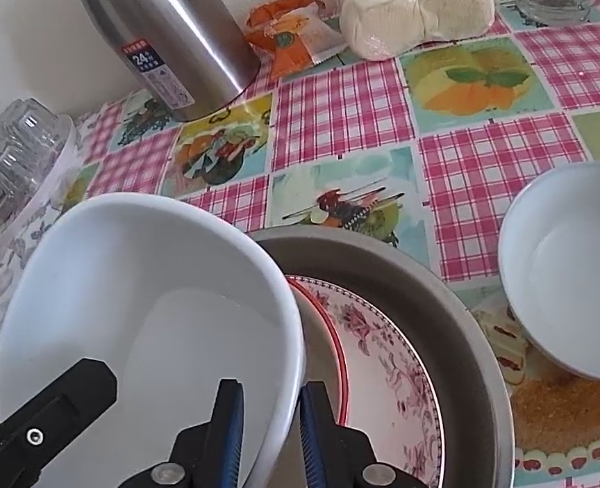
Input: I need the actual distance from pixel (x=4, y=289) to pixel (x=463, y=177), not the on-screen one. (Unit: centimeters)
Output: Looks like 53.6 centimeters.
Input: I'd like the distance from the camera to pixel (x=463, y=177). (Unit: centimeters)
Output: 27.9 centimeters, roughly.
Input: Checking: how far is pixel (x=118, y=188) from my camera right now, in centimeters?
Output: Somewhere near 43.8 centimeters.
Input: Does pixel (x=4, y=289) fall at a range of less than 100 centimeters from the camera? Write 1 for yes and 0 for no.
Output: 1
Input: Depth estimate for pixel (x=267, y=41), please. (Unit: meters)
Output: Close to 0.418 meters.
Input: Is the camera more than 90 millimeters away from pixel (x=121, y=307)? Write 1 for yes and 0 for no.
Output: 1
